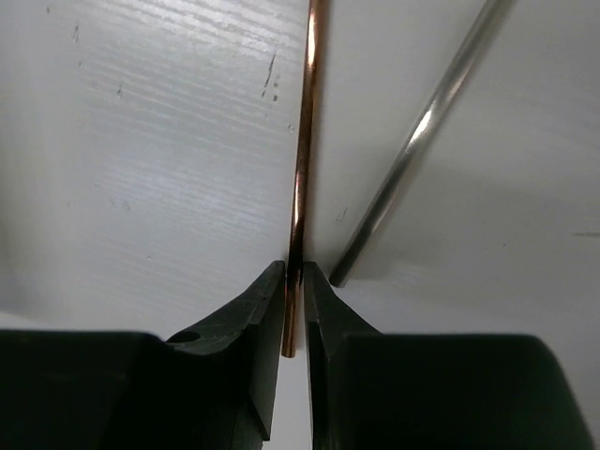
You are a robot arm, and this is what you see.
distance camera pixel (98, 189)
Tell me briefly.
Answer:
The distance between the lens and pixel (98, 189) is 15.2 cm.
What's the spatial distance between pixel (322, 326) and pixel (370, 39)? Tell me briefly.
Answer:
The estimated distance from pixel (370, 39) to pixel (322, 326) is 8.6 cm.
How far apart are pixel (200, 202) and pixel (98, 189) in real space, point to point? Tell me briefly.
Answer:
As the crow flies, pixel (200, 202) to pixel (98, 189) is 4.5 cm.
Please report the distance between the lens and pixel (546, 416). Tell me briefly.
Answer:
Relative to the camera, pixel (546, 416) sits at a depth of 2.9 cm.
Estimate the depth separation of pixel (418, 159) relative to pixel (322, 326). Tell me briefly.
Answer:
With pixel (322, 326) set to zero depth, pixel (418, 159) sits at 4.2 cm.
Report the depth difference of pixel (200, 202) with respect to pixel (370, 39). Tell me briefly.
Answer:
Compared with pixel (370, 39), pixel (200, 202) is farther from the lens by 3.4 cm.
